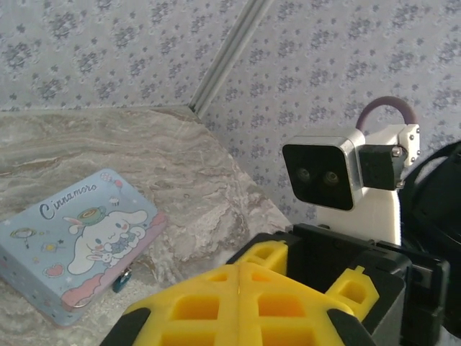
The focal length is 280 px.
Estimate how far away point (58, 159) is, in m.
0.482
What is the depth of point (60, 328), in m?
0.328
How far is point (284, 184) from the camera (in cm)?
79.8
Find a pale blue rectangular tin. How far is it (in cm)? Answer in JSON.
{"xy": [75, 245], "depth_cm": 32.8}
